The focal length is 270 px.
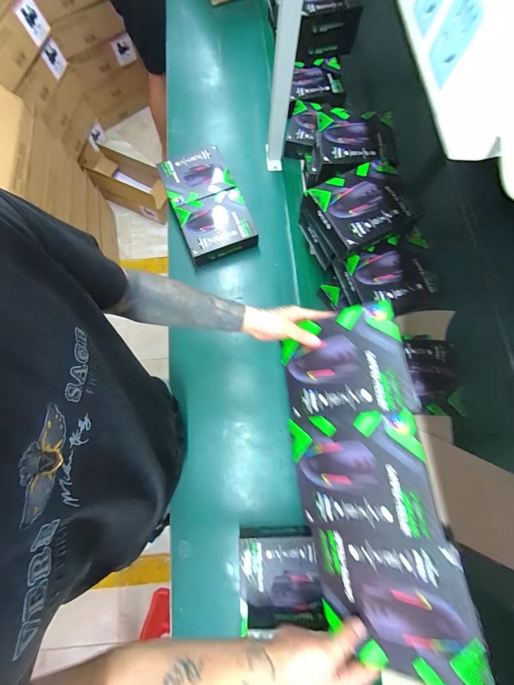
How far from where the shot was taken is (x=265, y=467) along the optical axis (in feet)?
2.050

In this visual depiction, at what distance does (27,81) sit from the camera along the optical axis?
928mm

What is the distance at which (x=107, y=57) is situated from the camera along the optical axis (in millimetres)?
1305

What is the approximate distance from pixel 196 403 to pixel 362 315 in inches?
17.84

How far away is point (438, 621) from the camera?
1.129ft

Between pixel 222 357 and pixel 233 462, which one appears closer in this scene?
pixel 233 462

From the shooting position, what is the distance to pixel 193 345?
70.7cm

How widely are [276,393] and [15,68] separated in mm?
1459

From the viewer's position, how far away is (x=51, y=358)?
0.727ft

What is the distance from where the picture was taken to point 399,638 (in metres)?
0.362

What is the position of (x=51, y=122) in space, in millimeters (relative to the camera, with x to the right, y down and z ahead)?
(-899, -964, 1105)

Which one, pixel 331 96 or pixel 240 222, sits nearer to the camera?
pixel 240 222

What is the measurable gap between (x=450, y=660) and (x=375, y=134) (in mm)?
915

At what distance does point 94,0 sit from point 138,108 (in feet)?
1.533

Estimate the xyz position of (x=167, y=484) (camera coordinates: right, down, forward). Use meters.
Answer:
(-0.150, 0.232, 0.449)

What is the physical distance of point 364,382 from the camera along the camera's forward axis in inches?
16.02

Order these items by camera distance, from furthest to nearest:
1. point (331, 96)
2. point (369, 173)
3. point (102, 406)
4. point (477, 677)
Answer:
1. point (331, 96)
2. point (369, 173)
3. point (477, 677)
4. point (102, 406)

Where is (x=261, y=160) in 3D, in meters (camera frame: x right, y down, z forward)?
(0.011, -0.550, 0.792)

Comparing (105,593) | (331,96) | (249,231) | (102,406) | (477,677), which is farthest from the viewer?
(105,593)

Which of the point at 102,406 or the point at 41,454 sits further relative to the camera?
the point at 102,406

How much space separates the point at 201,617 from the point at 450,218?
1.168 m

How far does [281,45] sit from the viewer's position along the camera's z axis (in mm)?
884

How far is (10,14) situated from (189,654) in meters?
1.748
